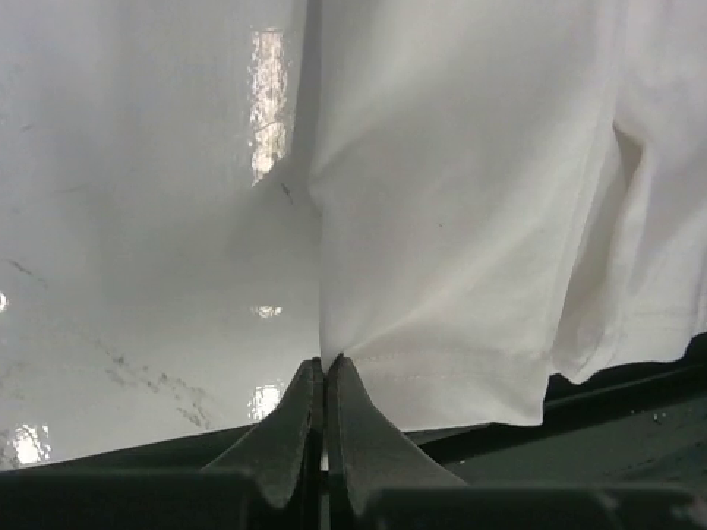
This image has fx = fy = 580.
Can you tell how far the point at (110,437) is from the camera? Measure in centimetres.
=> 16.8 centimetres
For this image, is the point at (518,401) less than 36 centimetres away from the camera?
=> Yes
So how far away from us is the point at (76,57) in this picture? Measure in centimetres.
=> 12.8 centimetres
